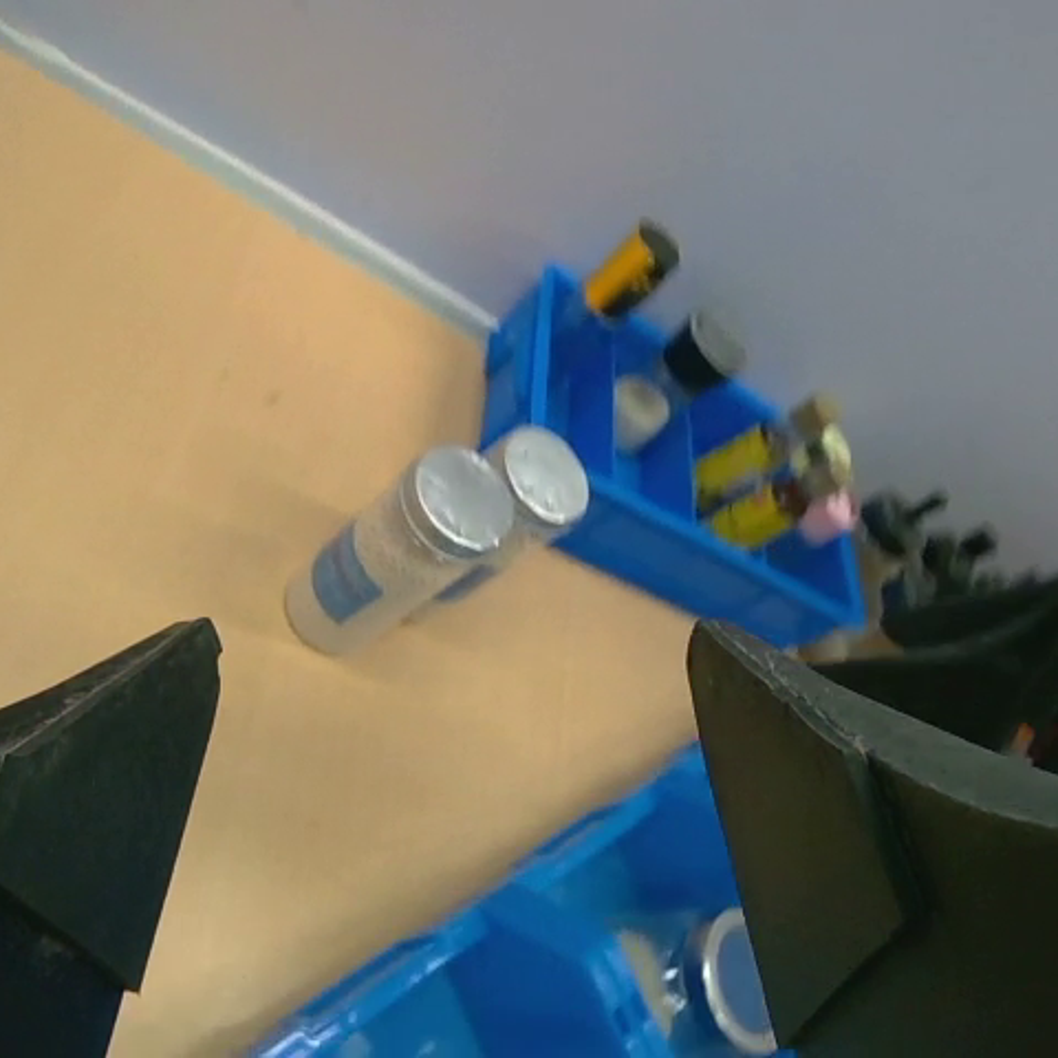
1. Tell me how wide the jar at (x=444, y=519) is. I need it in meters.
0.055 meters.
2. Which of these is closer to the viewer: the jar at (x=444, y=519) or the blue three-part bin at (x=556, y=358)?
The jar.
